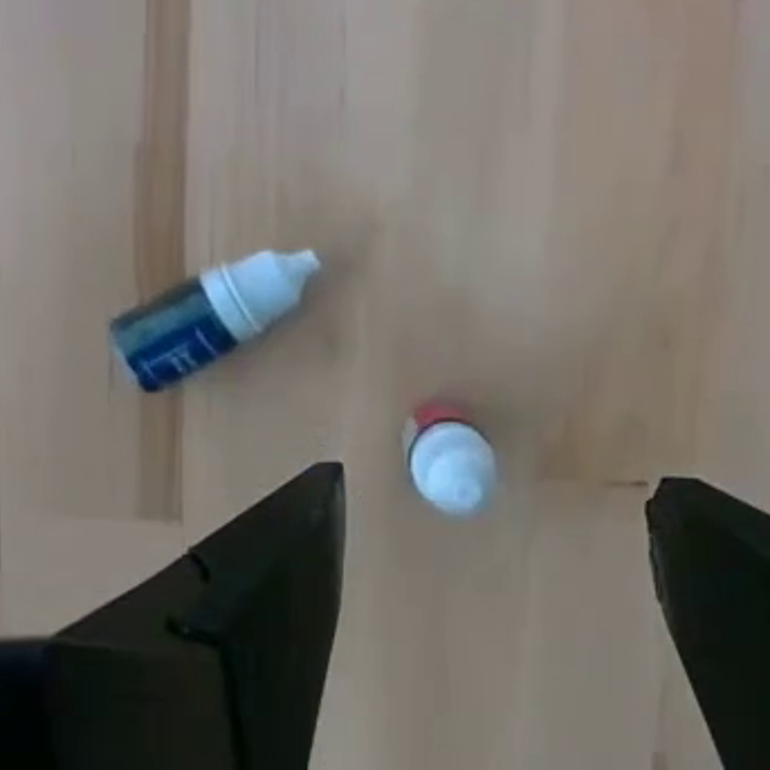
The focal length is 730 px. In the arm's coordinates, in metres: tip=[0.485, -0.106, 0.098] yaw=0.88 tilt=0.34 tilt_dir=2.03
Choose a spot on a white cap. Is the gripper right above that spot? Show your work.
White cap: at (450, 465)
Spot straight below the gripper: (462, 458)
Offset right in the picture ≈ -0.002 m
Offset up in the picture ≈ -0.002 m
Picture right, in the arm's axes = (cos(yaw), sin(yaw)) = (cos(0.88), sin(0.88)) = (0.637, 0.771)
Picture up, in the arm's axes = (-sin(yaw), cos(yaw)) = (-0.771, 0.637)
Move = offset right × picture right + offset up × picture up = -0.002 × (0.637, 0.771) + (-0.002) × (-0.771, 0.637) = (0.000, -0.003) m
New position = tip + move = (0.485, -0.106) + (0.000, -0.003) = (0.485, -0.109) m
Length of the move = √(0.000² + (-0.003)²) = 0.003 m
Lined up (within 0.02 m)? 0.003 < 0.02, so yes
